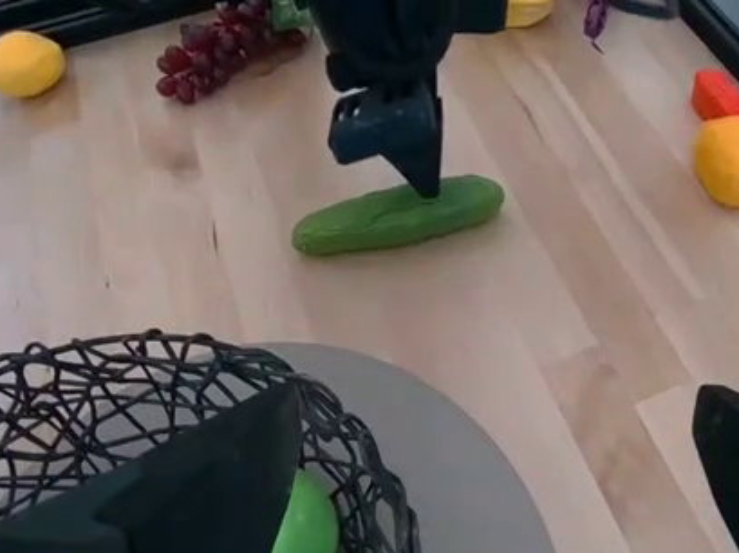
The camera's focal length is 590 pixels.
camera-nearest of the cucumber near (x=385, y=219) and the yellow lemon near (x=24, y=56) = The cucumber.
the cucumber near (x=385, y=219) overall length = 163mm.
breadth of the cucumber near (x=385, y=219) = 43mm.
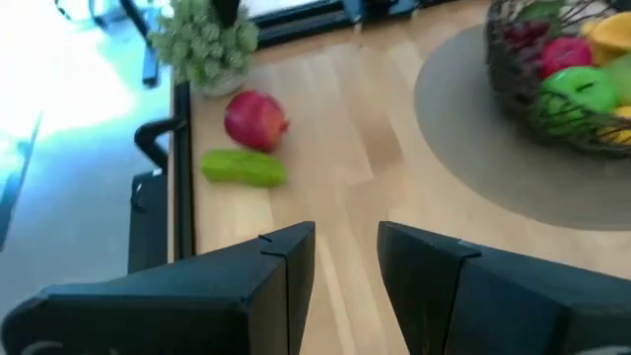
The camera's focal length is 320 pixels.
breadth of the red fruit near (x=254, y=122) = 80mm.
